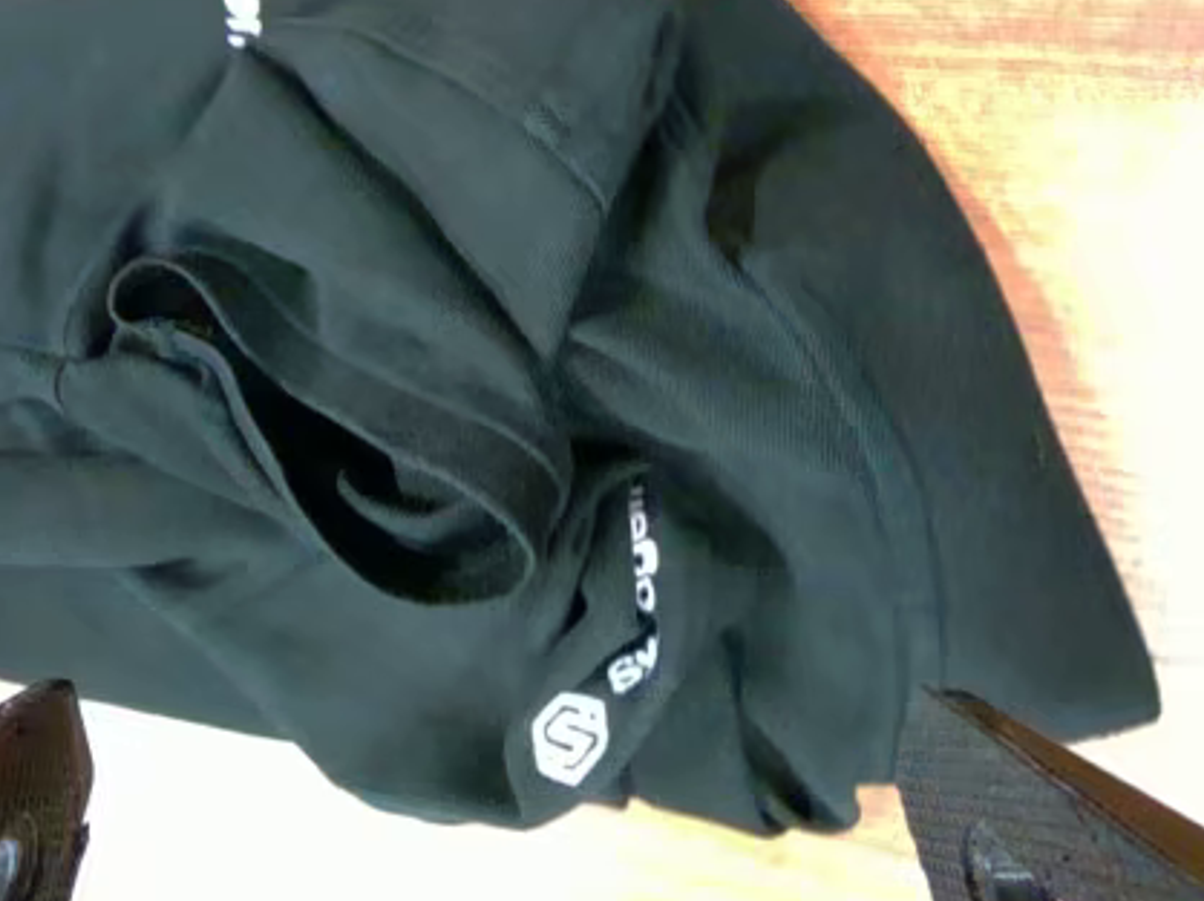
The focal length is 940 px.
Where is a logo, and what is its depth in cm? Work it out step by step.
Location: (571, 735)
Endpoints: (554, 781), (584, 694)
Size in the image = √((584 - 554)² + (781 - 694)²) = 92 px
True size ≈ 1.9 cm
Distance = focal length · true size / size in the image = 940 · 1.9 / 92 = 19.4 cm
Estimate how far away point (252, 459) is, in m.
0.226
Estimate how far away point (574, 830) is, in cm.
26.6
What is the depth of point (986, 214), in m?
0.207
